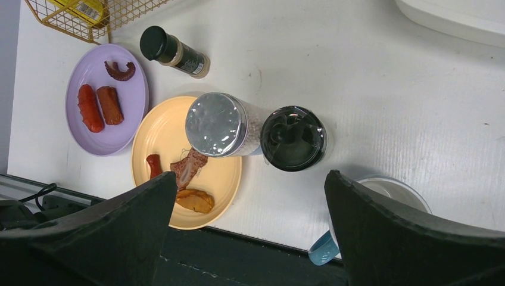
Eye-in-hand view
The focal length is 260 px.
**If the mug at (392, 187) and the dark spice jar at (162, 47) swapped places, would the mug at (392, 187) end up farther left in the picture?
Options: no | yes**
yes

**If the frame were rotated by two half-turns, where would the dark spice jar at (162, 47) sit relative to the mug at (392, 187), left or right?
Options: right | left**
left

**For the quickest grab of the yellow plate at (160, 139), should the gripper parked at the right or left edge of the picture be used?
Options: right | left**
left

